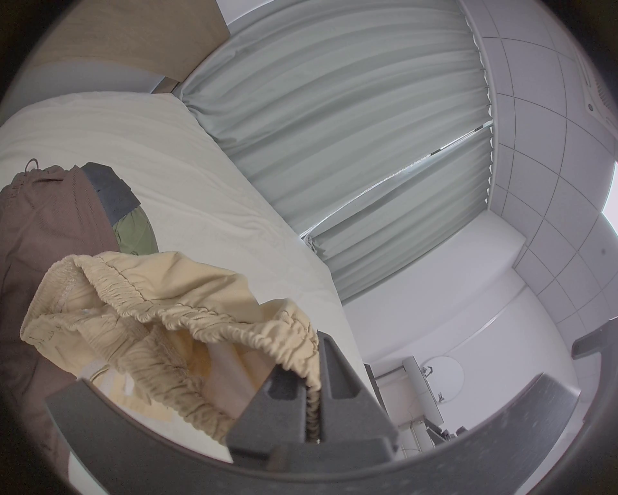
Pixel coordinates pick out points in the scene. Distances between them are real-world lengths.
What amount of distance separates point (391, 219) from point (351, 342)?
1.162 metres

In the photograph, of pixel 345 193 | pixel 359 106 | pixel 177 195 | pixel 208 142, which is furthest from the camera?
pixel 345 193

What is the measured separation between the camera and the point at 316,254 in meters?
1.665

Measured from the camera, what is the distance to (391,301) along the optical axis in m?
2.028

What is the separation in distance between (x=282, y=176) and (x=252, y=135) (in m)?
0.348

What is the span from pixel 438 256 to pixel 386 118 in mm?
1892

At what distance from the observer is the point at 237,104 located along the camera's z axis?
751mm

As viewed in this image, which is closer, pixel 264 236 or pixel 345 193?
pixel 264 236

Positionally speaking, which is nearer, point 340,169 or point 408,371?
point 340,169

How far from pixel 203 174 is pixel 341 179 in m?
0.958

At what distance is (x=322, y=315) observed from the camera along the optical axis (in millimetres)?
892

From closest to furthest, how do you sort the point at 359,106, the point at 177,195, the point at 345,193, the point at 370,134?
1. the point at 177,195
2. the point at 359,106
3. the point at 370,134
4. the point at 345,193

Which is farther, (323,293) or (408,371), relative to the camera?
(408,371)

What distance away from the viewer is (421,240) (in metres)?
1.816

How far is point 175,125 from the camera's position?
510 millimetres

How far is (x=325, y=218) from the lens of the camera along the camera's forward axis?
4.663ft

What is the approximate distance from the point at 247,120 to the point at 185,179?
2.148 feet

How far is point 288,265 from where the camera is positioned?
0.882 metres

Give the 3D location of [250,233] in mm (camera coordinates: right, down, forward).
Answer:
(-252, -60, 698)

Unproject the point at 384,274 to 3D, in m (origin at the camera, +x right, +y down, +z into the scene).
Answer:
(0.991, 0.344, 2.060)

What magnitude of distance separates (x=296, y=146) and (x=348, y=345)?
4.452 ft

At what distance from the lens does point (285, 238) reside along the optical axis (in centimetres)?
109.5

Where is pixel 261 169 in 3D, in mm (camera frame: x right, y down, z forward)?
(-326, -546, 1070)
